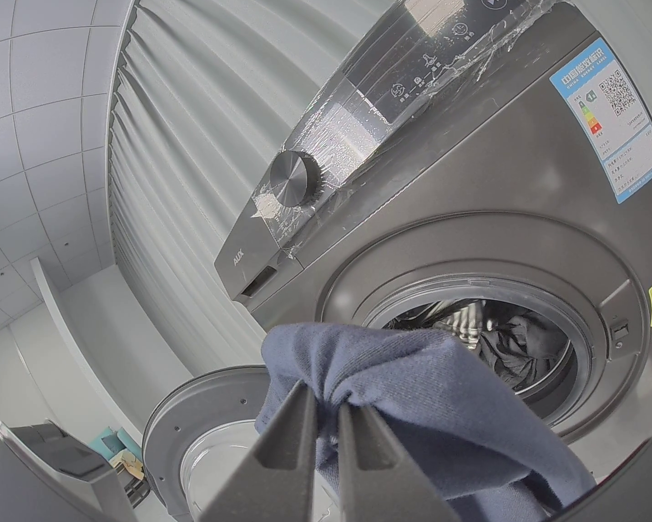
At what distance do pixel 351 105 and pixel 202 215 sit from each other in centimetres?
126.3

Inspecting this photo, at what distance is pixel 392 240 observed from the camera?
229mm

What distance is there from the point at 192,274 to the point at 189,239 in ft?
1.059

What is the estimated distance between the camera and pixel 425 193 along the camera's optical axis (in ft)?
0.608

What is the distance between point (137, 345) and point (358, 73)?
13.805 ft

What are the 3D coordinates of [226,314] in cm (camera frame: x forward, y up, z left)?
(155.3, -37.5, 68.9)

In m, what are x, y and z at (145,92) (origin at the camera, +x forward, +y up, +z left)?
(1.073, 1.090, 1.172)

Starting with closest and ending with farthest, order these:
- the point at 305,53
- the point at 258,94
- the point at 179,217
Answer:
the point at 305,53 < the point at 258,94 < the point at 179,217

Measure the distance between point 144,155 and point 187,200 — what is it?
24.83 inches

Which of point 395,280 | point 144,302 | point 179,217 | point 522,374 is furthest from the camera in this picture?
point 144,302

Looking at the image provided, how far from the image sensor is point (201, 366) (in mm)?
2606

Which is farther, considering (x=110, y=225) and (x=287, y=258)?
(x=110, y=225)

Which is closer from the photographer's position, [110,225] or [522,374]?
[522,374]

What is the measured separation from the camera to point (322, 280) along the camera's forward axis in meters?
0.294

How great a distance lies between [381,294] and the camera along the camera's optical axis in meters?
0.271

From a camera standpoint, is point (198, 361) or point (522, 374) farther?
point (198, 361)

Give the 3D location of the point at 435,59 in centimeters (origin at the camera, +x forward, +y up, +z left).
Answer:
(12.8, 14.4, -7.9)

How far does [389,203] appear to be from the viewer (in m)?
0.204

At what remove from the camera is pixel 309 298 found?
0.323 meters

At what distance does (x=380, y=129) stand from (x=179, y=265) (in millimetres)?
1917

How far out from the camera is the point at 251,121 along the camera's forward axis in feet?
2.631

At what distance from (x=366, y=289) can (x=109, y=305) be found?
435.4 centimetres

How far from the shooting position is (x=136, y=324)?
118.21 inches
